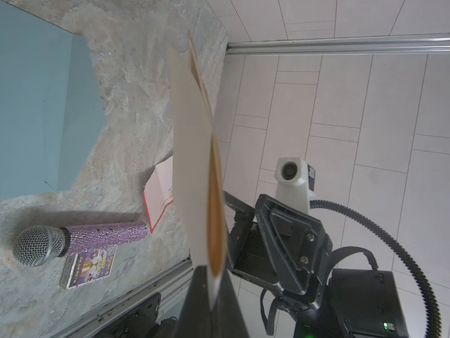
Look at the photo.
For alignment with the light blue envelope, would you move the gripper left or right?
That's left.

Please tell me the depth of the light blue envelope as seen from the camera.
It's about 300 millimeters away.

